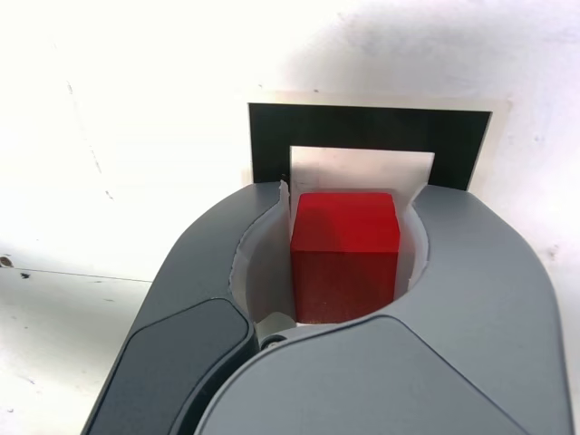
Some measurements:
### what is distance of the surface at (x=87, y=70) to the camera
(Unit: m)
Looks like 0.148 m.

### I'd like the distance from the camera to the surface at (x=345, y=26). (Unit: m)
Close to 0.127 m.

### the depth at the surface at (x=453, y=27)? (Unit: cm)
Around 12.3 cm.

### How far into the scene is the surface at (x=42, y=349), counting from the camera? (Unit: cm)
That's 27.4 cm.

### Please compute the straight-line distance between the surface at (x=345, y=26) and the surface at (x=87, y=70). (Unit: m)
Close to 0.108 m.

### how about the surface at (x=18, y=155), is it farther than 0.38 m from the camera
No.

